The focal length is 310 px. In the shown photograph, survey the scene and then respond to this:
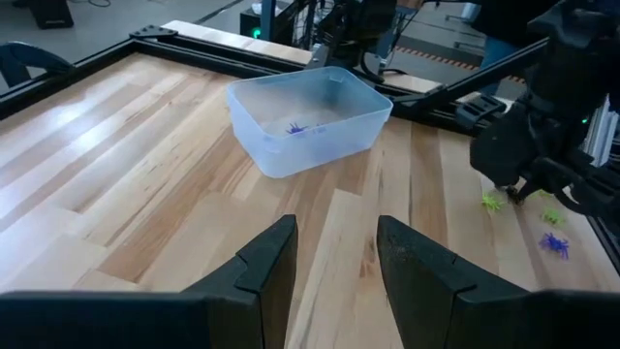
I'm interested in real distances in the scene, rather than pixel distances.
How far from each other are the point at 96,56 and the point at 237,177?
0.345 metres

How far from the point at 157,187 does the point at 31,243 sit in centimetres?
11.2

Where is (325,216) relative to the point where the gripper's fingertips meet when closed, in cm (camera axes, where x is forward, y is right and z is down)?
(22.8, 0.5, 2.3)

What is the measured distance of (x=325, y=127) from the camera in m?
0.348

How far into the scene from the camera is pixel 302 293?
0.270 meters

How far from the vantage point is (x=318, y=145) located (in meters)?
0.366

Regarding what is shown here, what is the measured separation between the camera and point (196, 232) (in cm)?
30.0

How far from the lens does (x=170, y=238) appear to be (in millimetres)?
291

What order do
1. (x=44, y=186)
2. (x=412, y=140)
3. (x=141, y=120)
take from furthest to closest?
(x=412, y=140) > (x=141, y=120) > (x=44, y=186)

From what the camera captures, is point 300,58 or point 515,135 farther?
point 300,58

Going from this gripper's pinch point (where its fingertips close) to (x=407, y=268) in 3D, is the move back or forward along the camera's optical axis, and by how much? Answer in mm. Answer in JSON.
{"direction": "back", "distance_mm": 28}

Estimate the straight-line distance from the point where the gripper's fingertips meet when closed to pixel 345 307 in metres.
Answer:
0.182

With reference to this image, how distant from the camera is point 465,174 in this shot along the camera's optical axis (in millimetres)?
426

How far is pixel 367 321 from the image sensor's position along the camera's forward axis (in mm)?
259

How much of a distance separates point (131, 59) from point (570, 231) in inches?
27.59

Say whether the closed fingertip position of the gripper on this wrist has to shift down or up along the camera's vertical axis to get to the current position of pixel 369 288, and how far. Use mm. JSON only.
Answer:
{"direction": "down", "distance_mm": 81}

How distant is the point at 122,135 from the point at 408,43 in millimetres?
3686

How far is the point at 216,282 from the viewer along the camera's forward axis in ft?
0.201

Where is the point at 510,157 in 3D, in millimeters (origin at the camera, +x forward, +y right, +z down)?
(303, 193, -19)

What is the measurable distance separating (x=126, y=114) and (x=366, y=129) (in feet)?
1.058

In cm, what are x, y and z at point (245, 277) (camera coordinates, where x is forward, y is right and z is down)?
(6.3, -1.3, 2.0)

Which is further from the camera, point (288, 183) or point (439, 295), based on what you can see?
point (288, 183)

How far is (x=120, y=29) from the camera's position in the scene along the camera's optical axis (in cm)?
281.1

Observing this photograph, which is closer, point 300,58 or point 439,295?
point 439,295

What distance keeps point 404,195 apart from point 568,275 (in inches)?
7.21

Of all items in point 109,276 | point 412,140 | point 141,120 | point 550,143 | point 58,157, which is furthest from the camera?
point 412,140

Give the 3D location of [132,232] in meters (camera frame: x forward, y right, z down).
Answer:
(0.290, -0.167, 0.051)
